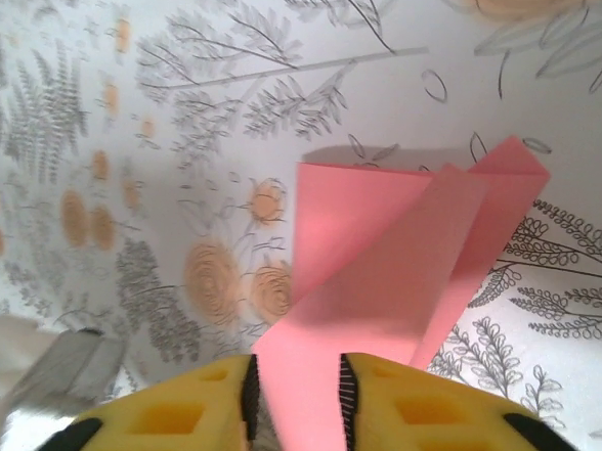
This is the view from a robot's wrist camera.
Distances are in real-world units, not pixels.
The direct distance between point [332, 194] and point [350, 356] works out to 6 cm.
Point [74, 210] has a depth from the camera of 27 cm.
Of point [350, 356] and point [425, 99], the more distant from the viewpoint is point [425, 99].
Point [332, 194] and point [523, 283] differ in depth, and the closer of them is point [523, 283].
